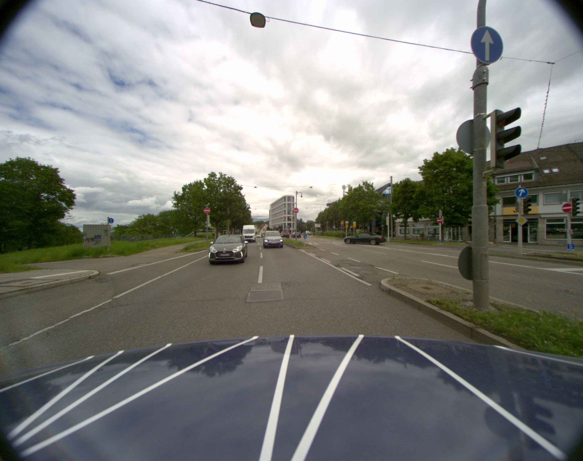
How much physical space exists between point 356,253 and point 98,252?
19084 millimetres

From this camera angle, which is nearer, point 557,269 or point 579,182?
point 557,269

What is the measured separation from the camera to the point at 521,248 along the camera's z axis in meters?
22.3

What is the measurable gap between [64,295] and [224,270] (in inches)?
188

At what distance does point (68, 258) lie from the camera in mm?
14779

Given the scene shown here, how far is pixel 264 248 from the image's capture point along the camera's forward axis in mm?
19684

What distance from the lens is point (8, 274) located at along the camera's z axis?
25.8 ft

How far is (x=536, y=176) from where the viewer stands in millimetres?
24190

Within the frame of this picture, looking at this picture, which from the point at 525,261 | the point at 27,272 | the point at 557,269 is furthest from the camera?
the point at 525,261

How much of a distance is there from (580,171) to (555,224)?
6.23 m

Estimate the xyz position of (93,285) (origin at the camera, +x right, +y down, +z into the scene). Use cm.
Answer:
(-666, 175, 684)

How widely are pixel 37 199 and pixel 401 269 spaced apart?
46198 millimetres

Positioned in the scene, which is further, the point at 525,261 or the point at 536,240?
the point at 536,240

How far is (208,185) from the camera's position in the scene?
926 inches

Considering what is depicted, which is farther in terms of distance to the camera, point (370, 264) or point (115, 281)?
point (370, 264)

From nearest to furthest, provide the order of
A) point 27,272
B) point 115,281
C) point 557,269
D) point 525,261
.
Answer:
point 115,281
point 27,272
point 557,269
point 525,261

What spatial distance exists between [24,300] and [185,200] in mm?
41057

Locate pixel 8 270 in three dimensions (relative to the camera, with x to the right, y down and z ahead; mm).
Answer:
(-11032, 1449, 7955)

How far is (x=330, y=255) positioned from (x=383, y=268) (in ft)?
17.5

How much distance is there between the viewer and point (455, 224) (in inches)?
938

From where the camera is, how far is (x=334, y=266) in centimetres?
1006

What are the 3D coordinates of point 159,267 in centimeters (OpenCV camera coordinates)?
(-662, 171, 1015)

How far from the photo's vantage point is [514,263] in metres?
11.3
